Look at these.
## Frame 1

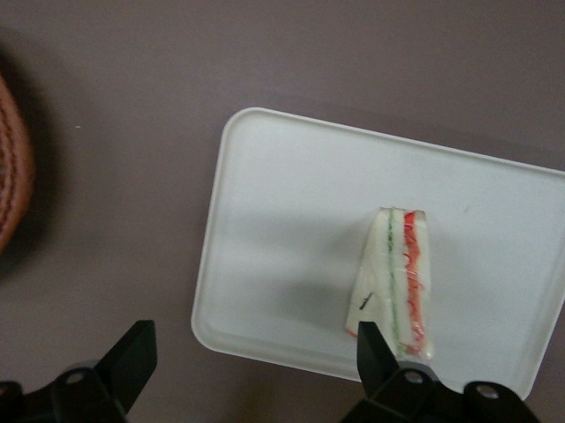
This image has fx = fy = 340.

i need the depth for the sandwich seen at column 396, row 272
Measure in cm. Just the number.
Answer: 29
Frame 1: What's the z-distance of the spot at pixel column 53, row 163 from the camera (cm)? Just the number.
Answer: 36
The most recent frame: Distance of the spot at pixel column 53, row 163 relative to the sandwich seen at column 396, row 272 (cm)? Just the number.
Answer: 36
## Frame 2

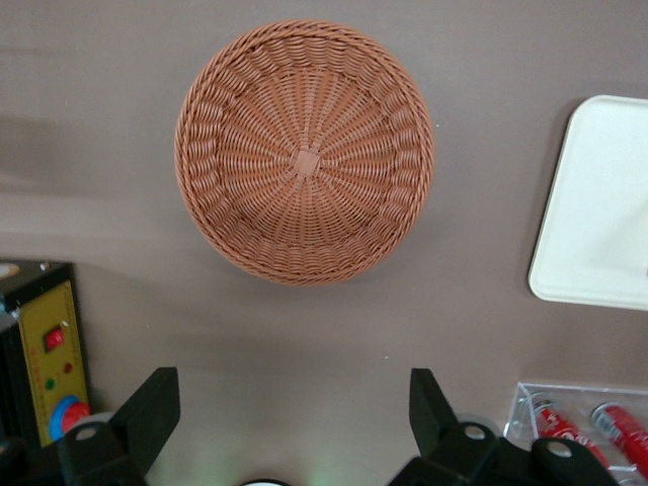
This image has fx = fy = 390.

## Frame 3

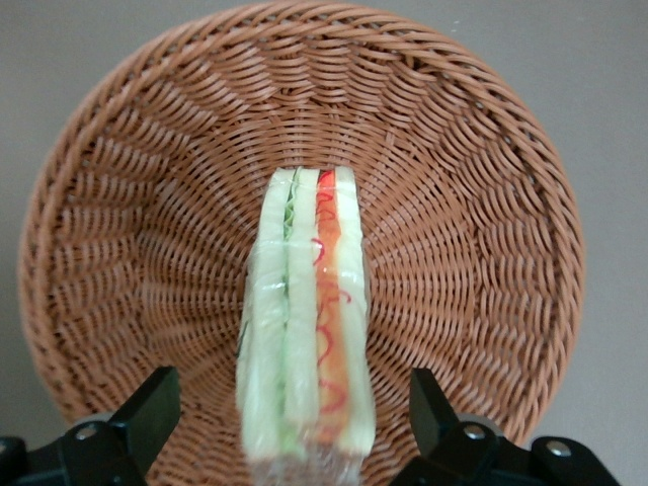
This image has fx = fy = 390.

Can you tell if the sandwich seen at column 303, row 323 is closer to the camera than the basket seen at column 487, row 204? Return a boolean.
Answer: True
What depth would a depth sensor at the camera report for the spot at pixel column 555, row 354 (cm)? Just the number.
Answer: 21
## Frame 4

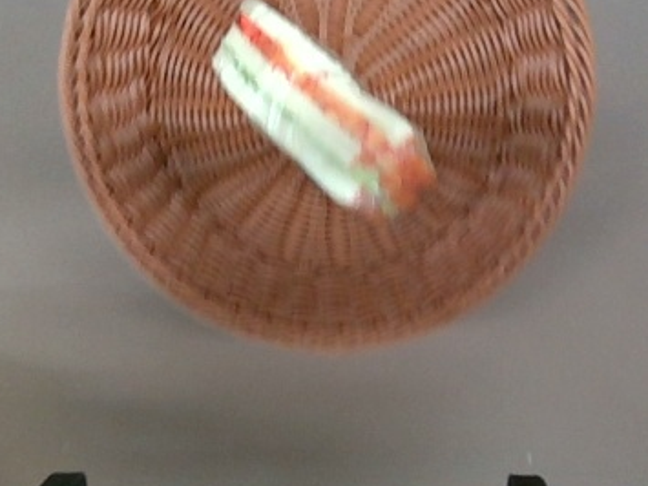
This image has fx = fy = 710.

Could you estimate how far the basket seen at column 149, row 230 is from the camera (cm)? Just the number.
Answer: 43
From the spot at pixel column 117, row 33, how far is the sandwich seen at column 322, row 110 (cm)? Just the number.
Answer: 14
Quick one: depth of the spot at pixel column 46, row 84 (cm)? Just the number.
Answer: 45
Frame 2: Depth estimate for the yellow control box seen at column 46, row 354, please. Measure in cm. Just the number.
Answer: 48
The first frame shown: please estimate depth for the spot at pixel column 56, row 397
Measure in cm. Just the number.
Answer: 10
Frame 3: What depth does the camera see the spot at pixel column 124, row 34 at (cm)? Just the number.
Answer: 23
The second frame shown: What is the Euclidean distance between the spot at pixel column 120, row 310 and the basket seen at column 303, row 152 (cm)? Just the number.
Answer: 34
